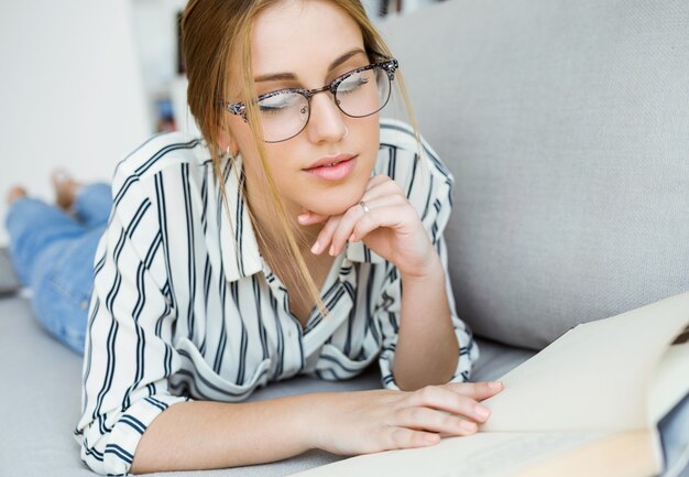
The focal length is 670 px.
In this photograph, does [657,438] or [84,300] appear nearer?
[657,438]

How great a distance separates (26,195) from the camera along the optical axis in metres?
2.39

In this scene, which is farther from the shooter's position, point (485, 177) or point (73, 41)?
point (73, 41)

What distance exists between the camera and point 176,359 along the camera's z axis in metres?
0.88

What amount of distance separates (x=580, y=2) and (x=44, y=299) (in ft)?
3.83

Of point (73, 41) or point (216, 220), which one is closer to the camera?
point (216, 220)

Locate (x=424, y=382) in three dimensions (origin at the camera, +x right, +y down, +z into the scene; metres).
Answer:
(0.12, 0.21, 0.96)

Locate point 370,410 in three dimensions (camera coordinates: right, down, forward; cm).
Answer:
(3, 18, 70)

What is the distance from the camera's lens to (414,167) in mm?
1053

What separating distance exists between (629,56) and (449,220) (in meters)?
0.38

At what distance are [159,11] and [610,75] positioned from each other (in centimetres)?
310

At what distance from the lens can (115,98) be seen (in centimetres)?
395

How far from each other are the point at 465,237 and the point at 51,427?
0.68 meters

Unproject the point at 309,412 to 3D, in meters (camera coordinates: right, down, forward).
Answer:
(-0.04, 0.19, 0.74)

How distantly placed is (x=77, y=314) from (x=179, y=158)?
0.59 meters

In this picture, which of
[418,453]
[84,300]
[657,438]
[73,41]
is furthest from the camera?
[73,41]

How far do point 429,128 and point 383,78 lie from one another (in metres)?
0.22

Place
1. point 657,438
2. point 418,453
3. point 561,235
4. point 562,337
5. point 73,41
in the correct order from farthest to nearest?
1. point 73,41
2. point 561,235
3. point 562,337
4. point 418,453
5. point 657,438

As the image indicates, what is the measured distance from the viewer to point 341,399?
74 centimetres

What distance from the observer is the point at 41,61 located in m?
3.86

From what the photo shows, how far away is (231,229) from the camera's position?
94cm

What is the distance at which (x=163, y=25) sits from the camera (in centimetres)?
352

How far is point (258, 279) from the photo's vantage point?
0.98 meters
